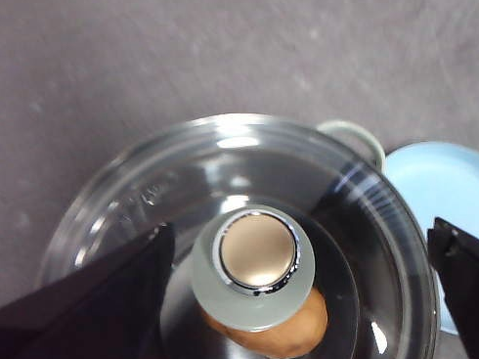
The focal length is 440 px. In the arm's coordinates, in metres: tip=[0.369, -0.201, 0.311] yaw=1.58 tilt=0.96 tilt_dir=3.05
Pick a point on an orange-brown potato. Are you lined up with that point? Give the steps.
Orange-brown potato: at (296, 336)
Spot straight below the gripper: (270, 328)
Offset right in the image ≈ 0.023 m
Offset up in the image ≈ 0.010 m
Image right, in the arm's axes = (cos(yaw), sin(yaw)) = (cos(1.58), sin(1.58)) = (-0.009, 1.000)
Image up, in the arm's axes = (-sin(yaw), cos(yaw)) = (-1.000, -0.009)
Move = offset right * image right + offset up * image up = 0.023 * (-0.009, 1.000) + 0.010 * (-1.000, -0.009) = (-0.010, 0.023) m
New position = tip + move = (0.369, -0.201) + (-0.010, 0.023) = (0.359, -0.178) m
Distance to move = sqrt((-0.010)^2 + 0.023^2) = 0.025 m
Lined up (within 0.02 m)? 0.025 >= 0.02, so no
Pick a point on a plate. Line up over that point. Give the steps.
Plate: at (446, 180)
Spot straight below the gripper: (270, 328)
Offset right in the image ≈ 0.205 m
Offset up in the image ≈ 0.196 m
Image right, in the arm's axes = (cos(yaw), sin(yaw)) = (cos(1.58), sin(1.58)) = (-0.009, 1.000)
Image up, in the arm's axes = (-sin(yaw), cos(yaw)) = (-1.000, -0.009)
Move = offset right * image right + offset up * image up = 0.205 * (-0.009, 1.000) + 0.196 * (-1.000, -0.009) = (-0.198, 0.203) m
New position = tip + move = (0.369, -0.201) + (-0.198, 0.203) = (0.171, 0.002) m
Distance to move = sqrt((-0.198)^2 + 0.203^2) = 0.284 m
Already lined up (within 0.02 m)? 0.284 >= 0.02, so no
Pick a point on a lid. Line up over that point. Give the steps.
Lid: at (207, 168)
Spot straight below the gripper: (270, 328)
Offset right in the image ≈ -0.049 m
Offset up in the image ≈ 0.123 m
Image right, in the arm's axes = (cos(yaw), sin(yaw)) = (cos(1.58), sin(1.58)) = (-0.009, 1.000)
Image up, in the arm's axes = (-sin(yaw), cos(yaw)) = (-1.000, -0.009)
Move = offset right * image right + offset up * image up = -0.049 * (-0.009, 1.000) + 0.123 * (-1.000, -0.009) = (-0.123, -0.050) m
New position = tip + move = (0.369, -0.201) + (-0.123, -0.050) = (0.246, -0.251) m
Distance to move = sqrt((-0.123)^2 + (-0.050)^2) = 0.133 m
Already lined up (within 0.02 m)? 0.133 >= 0.02, so no
